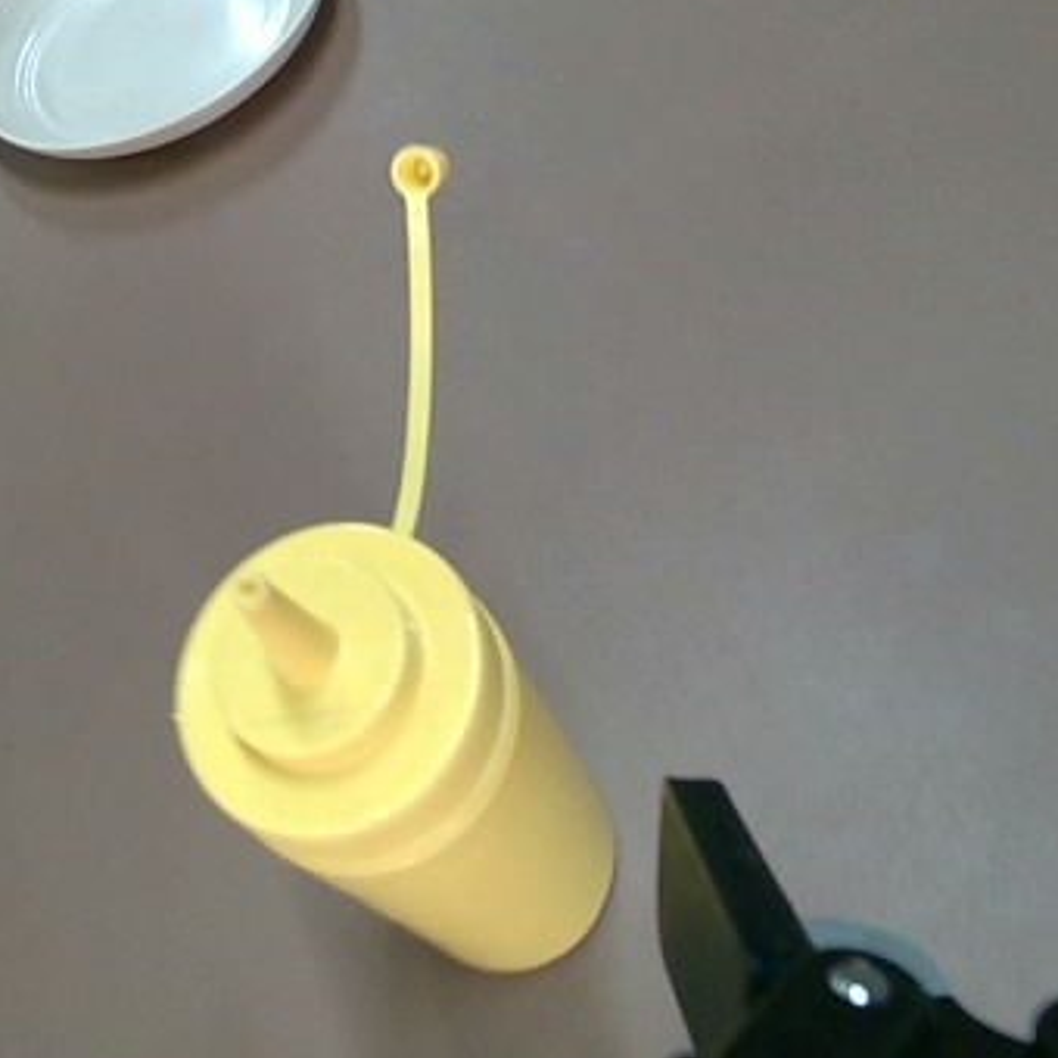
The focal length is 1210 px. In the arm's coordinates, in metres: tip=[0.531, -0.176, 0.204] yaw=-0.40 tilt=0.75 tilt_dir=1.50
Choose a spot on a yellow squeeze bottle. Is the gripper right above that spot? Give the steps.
Yellow squeeze bottle: pixel (365, 720)
Where the gripper would land: (576, 978)
Gap right in the image ~ -0.004 m
Gap up in the image ~ 0.022 m
Image right, in the arm's axes = (cos(yaw), sin(yaw)) = (cos(-0.40), sin(-0.40)) = (0.921, -0.389)
Image up, in the arm's axes = (-sin(yaw), cos(yaw)) = (0.389, 0.921)
Move = gap right * image right + gap up * image up = -0.004 * (0.921, -0.389) + 0.022 * (0.389, 0.921) = (0.005, 0.022) m
Goal = tip + move = (0.531, -0.176) + (0.005, 0.022) = (0.536, -0.154) m
Length of the move = sqrt(0.005**2 + 0.022**2) = 0.023 m
Lined up (within 0.02 m)? 0.023 >= 0.02, so no
